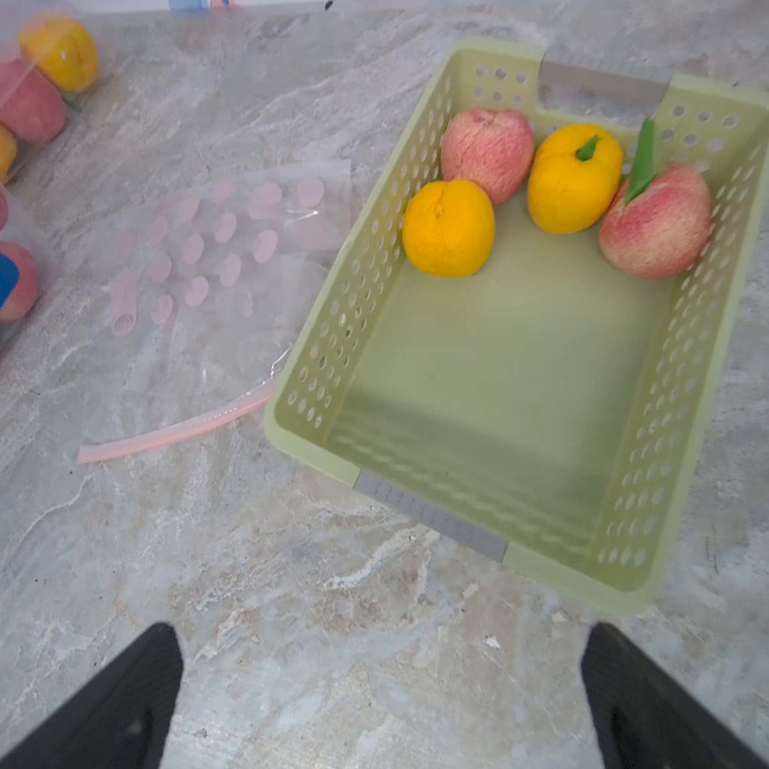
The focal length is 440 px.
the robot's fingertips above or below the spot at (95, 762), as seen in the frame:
above
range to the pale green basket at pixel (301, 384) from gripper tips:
0.194 m
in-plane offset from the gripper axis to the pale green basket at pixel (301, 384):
left 0.054 m and down 0.028 m
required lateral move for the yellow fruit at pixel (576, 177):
right
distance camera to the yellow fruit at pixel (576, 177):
0.310 m
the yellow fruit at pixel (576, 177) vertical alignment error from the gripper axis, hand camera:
up 0.077 m
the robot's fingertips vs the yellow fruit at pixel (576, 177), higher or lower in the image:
lower
